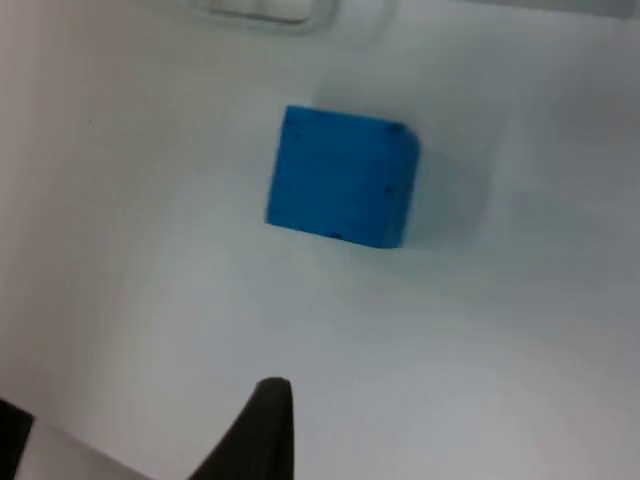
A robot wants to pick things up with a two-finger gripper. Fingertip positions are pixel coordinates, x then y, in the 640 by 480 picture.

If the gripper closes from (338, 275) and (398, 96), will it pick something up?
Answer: Yes

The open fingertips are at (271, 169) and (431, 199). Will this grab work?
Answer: Yes

